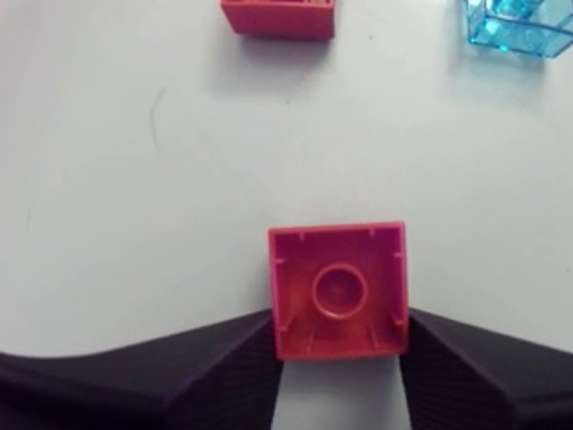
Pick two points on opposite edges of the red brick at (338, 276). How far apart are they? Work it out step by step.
True size ≈ 3.2 cm
Endpoints: (336, 226), (342, 358)
Apparent size = √((342 - 336)² + (358 - 226)²) = 132 px
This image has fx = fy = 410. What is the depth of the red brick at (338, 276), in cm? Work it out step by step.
Distance from the camera = focal length · true size / apparent size = 410 · 3.2 / 132 = 9.9 cm
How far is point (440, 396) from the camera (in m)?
0.07
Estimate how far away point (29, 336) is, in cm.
11.6
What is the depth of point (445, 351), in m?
0.07
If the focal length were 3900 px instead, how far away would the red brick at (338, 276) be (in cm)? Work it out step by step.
Distance from the camera = focal length · true size / apparent size = 3900 · 3.2 / 132 = 94.5 cm
